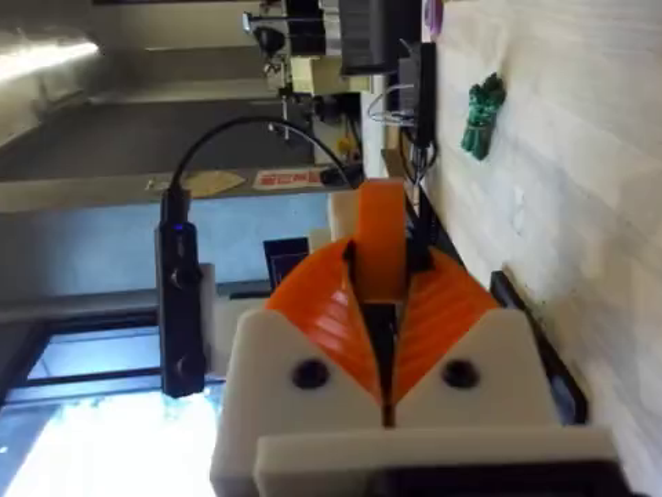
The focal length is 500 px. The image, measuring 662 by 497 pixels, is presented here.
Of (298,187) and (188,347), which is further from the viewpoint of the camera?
(298,187)

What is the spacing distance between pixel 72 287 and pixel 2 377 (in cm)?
73.2

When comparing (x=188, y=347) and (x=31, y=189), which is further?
(x=31, y=189)

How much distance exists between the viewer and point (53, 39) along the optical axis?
636.6cm

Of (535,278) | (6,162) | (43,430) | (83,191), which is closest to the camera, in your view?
(535,278)

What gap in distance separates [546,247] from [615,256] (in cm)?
10.2

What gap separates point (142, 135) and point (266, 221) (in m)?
2.587

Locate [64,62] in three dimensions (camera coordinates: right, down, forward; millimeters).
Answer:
(-3295, -2311, 6554)

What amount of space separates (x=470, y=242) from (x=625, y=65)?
0.374 metres

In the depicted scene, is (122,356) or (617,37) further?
(122,356)

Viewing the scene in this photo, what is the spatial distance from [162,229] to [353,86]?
2609mm

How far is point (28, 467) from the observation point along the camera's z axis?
9.837 feet

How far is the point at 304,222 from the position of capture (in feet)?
12.965

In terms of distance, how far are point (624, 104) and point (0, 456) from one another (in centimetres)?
349.6

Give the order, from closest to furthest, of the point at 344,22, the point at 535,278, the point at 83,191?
the point at 535,278 → the point at 344,22 → the point at 83,191

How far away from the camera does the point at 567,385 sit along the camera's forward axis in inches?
15.50

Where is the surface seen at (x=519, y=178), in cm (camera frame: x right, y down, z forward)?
(18.7, -6.9, 48.7)

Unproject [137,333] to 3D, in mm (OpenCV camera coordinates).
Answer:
(-1281, 565, 3502)

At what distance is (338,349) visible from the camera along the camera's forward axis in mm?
127

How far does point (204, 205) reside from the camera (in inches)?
147.20

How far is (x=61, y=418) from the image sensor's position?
127.89 inches

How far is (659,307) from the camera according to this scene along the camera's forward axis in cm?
29.0

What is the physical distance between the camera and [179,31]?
6782 mm
